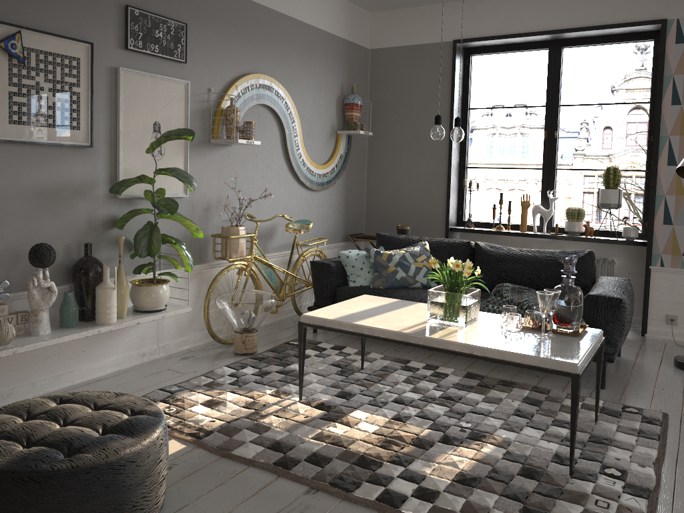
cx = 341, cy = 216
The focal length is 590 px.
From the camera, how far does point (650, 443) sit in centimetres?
286

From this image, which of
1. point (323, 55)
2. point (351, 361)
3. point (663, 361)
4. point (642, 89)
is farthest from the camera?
point (642, 89)

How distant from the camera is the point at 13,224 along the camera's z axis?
3136 millimetres

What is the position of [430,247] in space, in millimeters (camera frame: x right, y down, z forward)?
(722, 256, 4819)

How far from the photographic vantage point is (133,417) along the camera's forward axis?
220 cm

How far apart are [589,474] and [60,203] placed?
3.02 meters

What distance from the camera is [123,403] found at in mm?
2342

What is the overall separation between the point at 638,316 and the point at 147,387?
166 inches

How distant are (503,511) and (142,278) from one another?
256 centimetres

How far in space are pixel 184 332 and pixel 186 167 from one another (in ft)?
3.87

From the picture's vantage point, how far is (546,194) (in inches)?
220

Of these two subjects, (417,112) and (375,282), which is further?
(417,112)

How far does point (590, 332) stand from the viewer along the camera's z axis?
3.03 metres

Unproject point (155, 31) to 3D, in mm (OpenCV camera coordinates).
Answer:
(-1206, -1195, 3832)

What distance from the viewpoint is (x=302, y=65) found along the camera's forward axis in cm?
526

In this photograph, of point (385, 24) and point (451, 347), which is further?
point (385, 24)

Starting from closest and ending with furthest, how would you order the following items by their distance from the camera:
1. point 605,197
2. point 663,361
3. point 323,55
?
point 663,361, point 605,197, point 323,55

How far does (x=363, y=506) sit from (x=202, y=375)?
169 cm

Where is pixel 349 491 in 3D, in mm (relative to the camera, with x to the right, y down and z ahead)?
(28, 1095, 2347)

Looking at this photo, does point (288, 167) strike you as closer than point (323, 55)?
Yes

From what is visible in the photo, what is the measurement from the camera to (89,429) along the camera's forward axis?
82.6 inches

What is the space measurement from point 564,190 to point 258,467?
35.0 metres

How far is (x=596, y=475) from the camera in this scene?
2.52 meters
